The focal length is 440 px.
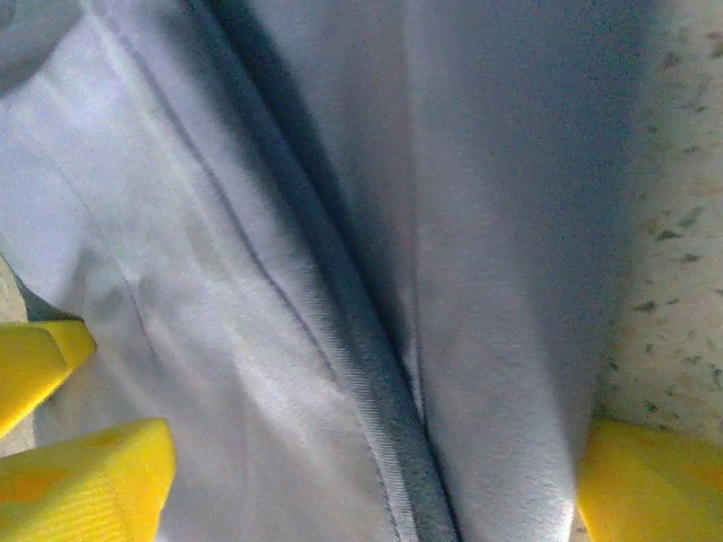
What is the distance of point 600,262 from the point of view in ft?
0.223

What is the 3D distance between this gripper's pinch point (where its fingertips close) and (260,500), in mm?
75

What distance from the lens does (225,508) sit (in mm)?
158

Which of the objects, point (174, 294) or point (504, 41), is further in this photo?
point (174, 294)

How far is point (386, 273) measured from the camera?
97mm

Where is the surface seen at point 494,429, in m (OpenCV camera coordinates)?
(0.023, 0.027, 0.078)

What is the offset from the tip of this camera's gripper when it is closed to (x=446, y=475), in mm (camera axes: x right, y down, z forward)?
(16, 8, 1)

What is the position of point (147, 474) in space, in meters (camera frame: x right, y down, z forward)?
(-0.041, 0.038, 0.082)

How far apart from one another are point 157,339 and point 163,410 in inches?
1.26

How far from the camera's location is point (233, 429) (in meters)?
0.145

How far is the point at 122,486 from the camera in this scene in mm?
75

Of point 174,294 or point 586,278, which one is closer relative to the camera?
point 586,278

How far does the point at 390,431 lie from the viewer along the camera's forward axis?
93mm

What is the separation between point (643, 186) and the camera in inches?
2.81

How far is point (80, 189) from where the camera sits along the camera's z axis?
0.158 metres

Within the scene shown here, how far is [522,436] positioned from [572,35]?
2.48 inches

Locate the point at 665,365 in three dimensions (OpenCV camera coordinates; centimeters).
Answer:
(5.3, 1.6, 7.7)

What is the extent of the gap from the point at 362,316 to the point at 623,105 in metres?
0.060

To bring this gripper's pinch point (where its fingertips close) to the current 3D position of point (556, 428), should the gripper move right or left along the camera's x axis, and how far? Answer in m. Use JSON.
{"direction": "right", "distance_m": 0.031}

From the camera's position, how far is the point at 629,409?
82mm

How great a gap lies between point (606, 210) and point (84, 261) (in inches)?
7.14

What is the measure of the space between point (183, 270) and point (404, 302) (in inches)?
2.98

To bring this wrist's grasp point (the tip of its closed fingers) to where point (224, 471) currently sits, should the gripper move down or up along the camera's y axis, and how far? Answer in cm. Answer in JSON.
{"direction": "down", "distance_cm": 3.4}

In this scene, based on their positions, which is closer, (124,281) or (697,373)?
(697,373)

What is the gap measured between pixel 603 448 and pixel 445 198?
53 mm
